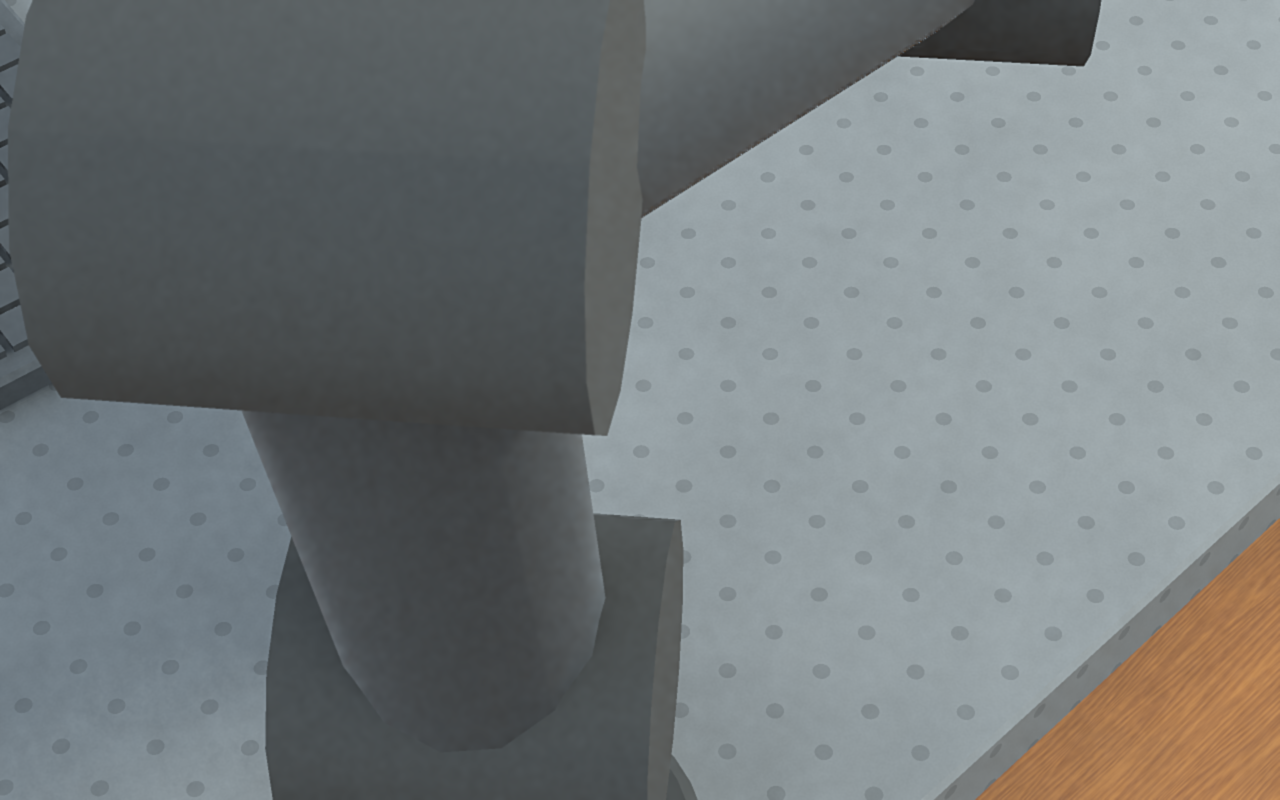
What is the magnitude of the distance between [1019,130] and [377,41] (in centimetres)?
55.0

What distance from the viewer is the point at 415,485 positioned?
421mm

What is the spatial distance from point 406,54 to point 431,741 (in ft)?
0.730

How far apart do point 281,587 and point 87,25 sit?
211mm

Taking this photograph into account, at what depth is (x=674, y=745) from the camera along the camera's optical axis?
2.295 feet

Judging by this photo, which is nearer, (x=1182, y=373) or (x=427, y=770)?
(x=427, y=770)

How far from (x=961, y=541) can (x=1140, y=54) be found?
249 millimetres

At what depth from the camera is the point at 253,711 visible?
0.712 m

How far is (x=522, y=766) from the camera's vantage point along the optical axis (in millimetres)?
534

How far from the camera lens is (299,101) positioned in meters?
0.351

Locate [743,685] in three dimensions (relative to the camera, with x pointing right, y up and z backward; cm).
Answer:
(3.2, -8.8, -71.3)

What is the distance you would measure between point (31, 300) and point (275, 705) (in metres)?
0.195

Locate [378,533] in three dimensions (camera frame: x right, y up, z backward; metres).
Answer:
(-0.049, -0.025, -0.437)

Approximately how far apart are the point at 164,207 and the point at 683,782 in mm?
340

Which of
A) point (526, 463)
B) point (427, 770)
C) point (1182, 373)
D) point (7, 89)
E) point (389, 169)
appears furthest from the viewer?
point (7, 89)

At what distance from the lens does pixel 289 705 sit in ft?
1.761

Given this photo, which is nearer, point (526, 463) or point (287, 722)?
point (526, 463)

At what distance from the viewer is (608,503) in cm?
76.0

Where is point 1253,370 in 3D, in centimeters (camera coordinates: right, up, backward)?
(21.0, 1.0, -78.9)

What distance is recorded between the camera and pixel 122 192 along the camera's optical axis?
1.160ft

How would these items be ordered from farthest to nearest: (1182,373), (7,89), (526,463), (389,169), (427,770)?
(7,89) > (1182,373) > (427,770) > (526,463) > (389,169)

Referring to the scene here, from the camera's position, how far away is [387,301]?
13.98 inches

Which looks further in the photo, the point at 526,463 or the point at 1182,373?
the point at 1182,373
